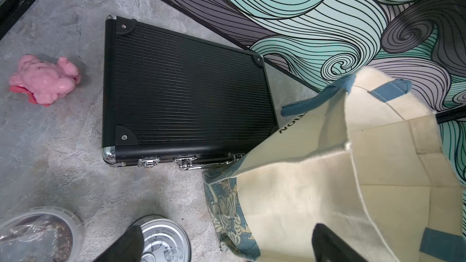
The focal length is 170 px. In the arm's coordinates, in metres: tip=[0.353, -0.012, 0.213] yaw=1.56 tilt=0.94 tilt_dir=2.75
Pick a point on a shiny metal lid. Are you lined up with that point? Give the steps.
Shiny metal lid: at (166, 253)
Spot straight below the gripper: (168, 215)
Error right in the picture ≈ -0.010 m
Error up in the picture ≈ -0.032 m
Picture right, in the arm's axes = (cos(yaw), sin(yaw)) = (cos(1.56), sin(1.56)) = (0.011, 1.000)
Picture up, in the arm's axes = (-sin(yaw), cos(yaw)) = (-1.000, 0.011)
Move = error right × picture right + error up × picture up = -0.010 × (0.011, 1.000) + (-0.032) × (-1.000, 0.011) = (0.032, -0.010) m
Target = tip + move = (0.353, -0.012) + (0.032, -0.010) = (0.385, -0.022) m
Length of the move = √(0.032² + (-0.010)²) = 0.034 m
Lined up (within 0.02 m)? 0.034 ≥ 0.02, so no
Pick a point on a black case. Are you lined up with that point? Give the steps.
Black case: at (188, 110)
Spot straight below the gripper: (168, 215)
Error right in the picture ≈ 0.004 m
Error up in the picture ≈ 0.138 m
Picture right, in the arm's axes = (cos(yaw), sin(yaw)) = (cos(1.56), sin(1.56)) = (0.011, 1.000)
Picture up, in the arm's axes = (-sin(yaw), cos(yaw)) = (-1.000, 0.011)
Move = error right × picture right + error up × picture up = 0.004 × (0.011, 1.000) + 0.138 × (-1.000, 0.011) = (-0.138, 0.006) m
Target = tip + move = (0.353, -0.012) + (-0.138, 0.006) = (0.215, -0.006) m
Length of the move = √((-0.138)² + 0.006²) = 0.138 m
Lined up (within 0.02 m)? 0.138 ≥ 0.02, so no
